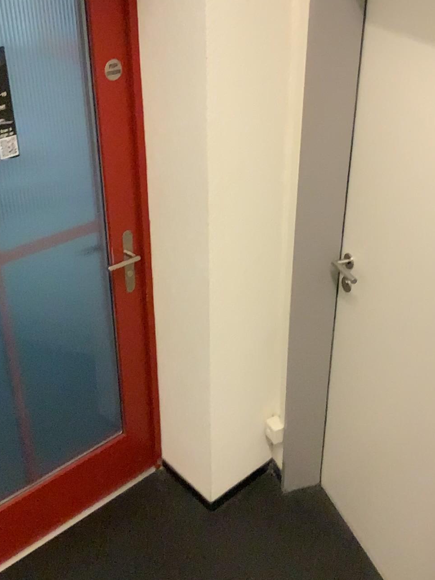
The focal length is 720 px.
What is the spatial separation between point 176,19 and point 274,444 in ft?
5.36

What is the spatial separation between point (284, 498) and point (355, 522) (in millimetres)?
294

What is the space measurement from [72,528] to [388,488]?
115 centimetres

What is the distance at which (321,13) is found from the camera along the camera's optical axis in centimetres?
189

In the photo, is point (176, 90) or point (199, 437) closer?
point (176, 90)

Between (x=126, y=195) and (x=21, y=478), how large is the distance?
3.48ft

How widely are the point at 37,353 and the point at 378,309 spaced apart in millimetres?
1082

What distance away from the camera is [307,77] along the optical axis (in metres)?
1.98

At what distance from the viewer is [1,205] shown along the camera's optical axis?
6.59 ft

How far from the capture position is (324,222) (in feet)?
7.30

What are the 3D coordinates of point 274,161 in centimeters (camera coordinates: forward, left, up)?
(220, -17, 40)

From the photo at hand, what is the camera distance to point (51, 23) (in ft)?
6.56

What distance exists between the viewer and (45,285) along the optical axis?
2.22 m

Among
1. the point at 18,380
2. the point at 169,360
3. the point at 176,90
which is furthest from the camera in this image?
the point at 169,360

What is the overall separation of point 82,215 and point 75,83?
0.40 metres

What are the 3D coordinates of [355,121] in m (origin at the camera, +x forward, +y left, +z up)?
(2.06, -0.40, 0.49)

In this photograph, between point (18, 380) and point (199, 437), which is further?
point (199, 437)

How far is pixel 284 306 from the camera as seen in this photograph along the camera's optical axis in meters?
2.46

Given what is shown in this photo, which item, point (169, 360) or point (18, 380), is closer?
point (18, 380)

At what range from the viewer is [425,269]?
1867 millimetres

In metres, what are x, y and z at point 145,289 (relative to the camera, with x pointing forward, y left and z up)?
(2.41, 0.24, 0.00)

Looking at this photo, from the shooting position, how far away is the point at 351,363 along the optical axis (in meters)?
2.38

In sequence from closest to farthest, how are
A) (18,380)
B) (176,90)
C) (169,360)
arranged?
(176,90)
(18,380)
(169,360)
